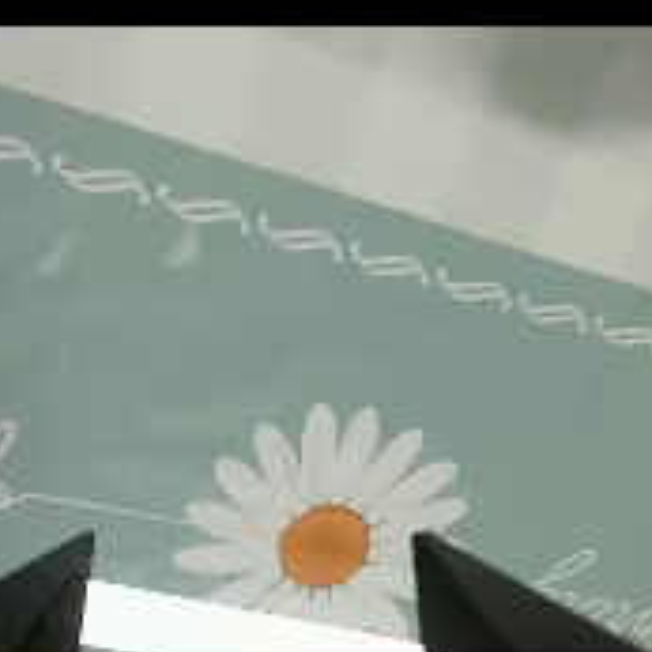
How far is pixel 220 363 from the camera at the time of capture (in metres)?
0.32

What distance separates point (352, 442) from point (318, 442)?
1.4 cm

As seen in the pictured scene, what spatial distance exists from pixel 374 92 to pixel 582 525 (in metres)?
0.21

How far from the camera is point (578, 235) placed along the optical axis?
1.131ft

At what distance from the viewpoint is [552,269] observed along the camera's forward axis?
0.35 meters

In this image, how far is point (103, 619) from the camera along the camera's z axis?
337mm

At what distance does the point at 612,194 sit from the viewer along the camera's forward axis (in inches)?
13.53

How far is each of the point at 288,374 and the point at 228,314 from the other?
34 millimetres

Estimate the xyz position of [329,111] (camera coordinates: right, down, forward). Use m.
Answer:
(0.001, -0.073, 0.303)

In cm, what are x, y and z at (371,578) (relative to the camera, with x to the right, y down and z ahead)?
(2.0, 10.8, 36.6)

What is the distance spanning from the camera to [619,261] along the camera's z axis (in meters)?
0.35

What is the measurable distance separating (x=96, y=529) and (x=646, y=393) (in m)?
0.23

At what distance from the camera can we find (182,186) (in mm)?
296

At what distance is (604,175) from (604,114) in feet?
0.07

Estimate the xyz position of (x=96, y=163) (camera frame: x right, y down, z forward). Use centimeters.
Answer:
(-7.6, -5.4, 28.5)

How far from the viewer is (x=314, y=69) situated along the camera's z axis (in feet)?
0.97

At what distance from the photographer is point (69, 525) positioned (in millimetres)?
320

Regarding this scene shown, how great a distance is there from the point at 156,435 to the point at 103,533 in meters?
0.05
